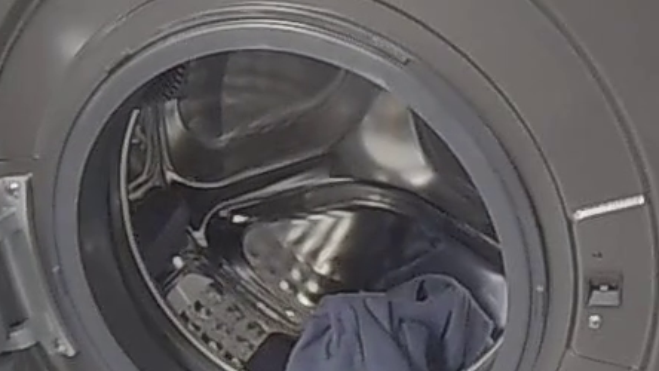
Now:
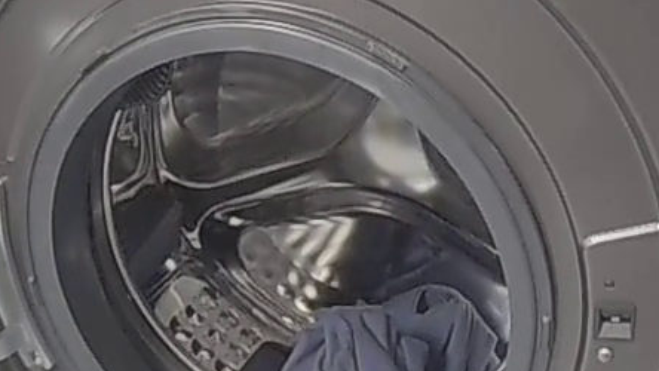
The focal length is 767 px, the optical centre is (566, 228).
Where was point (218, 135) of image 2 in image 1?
[222, 137]
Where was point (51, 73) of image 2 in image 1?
[75, 75]
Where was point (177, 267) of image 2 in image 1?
[184, 265]
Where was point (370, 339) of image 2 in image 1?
[374, 323]
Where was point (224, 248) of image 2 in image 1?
[229, 245]
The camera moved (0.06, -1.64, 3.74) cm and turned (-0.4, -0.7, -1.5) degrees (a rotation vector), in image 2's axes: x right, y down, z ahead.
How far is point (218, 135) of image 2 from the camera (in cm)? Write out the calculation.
In image 1: (222, 137)
Lens distortion: too large to triangulate
Depth ≈ 70.7 cm
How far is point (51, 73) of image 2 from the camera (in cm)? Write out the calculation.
In image 1: (75, 75)
Lens distortion: too large to triangulate
Depth ≈ 37.3 cm
